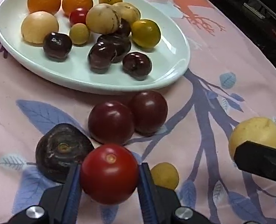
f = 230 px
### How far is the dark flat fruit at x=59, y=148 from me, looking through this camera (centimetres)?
about 16.3cm

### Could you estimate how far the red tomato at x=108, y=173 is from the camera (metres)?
about 0.110m

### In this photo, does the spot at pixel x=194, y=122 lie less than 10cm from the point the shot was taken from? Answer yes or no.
no

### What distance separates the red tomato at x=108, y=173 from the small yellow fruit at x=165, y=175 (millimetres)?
about 79mm

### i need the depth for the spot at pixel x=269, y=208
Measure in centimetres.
about 21.5cm

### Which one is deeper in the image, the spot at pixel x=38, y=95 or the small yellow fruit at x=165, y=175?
the spot at pixel x=38, y=95

